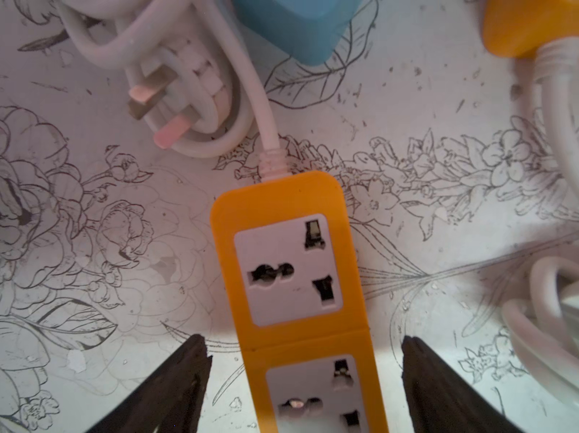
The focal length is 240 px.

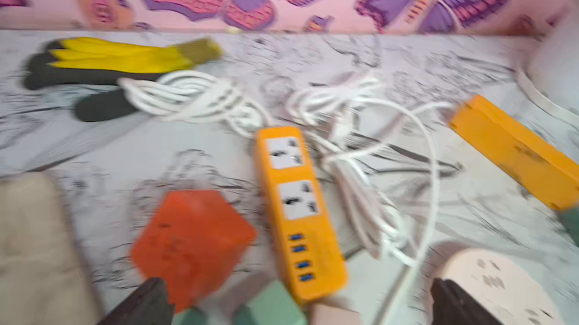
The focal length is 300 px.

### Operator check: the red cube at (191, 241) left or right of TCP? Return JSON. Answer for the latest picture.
{"estimate": "left"}

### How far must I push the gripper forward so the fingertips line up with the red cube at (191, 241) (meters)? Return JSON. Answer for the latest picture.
{"estimate_m": 0.092}

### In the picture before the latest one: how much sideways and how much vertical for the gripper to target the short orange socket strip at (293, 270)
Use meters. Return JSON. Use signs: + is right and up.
{"right_m": -0.005, "up_m": 0.035}

